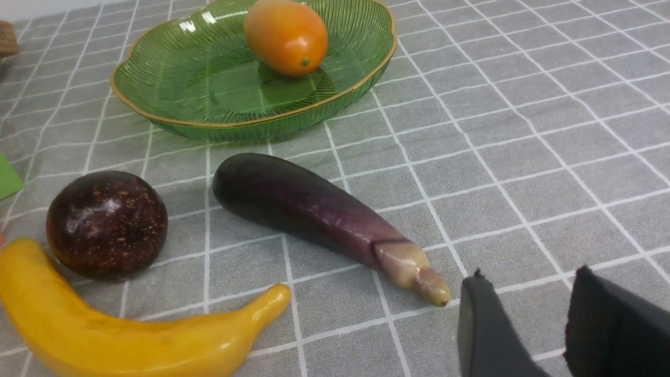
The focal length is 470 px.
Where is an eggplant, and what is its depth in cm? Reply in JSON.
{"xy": [268, 190], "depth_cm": 28.0}
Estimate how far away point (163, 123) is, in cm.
35.4
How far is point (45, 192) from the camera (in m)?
0.36
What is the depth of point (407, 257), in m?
0.24
